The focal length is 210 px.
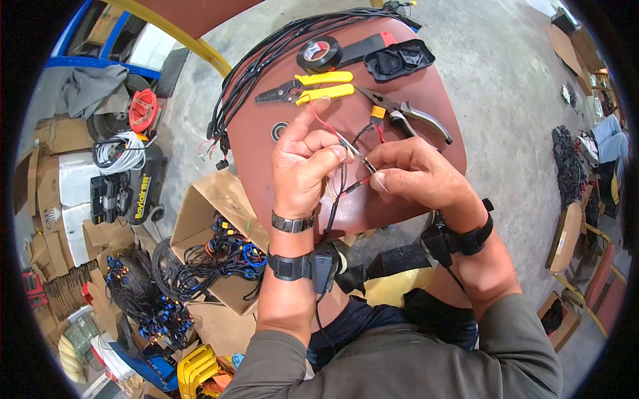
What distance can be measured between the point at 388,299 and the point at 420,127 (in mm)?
450

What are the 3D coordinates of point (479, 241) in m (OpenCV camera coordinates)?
(0.205, 0.052, 0.211)

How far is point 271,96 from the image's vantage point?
0.295m

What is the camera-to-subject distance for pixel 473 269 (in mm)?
234

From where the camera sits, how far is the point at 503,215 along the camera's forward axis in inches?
26.54

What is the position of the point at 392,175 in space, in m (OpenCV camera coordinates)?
(0.066, -0.027, 0.190)

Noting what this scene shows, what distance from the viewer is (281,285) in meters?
0.282

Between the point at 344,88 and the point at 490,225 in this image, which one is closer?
the point at 490,225

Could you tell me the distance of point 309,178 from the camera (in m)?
0.220

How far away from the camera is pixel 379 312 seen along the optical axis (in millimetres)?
458

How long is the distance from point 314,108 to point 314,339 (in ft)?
1.443

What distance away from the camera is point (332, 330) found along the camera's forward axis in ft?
1.248

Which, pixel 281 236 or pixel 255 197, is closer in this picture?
pixel 281 236

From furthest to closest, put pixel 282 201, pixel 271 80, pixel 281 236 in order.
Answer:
pixel 271 80 > pixel 281 236 > pixel 282 201

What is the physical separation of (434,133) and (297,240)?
0.252m

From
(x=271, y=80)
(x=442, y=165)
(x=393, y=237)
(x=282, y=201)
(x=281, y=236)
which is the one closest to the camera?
(x=442, y=165)

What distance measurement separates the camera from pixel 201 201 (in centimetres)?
70.2

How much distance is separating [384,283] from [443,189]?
43.8cm

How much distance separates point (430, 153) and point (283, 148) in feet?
0.529

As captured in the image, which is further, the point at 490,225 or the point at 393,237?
the point at 393,237

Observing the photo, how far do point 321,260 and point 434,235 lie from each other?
16.1cm

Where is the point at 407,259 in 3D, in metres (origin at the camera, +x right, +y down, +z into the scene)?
(0.296, 0.202, 0.669)

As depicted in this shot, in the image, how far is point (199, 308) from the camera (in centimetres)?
95.8
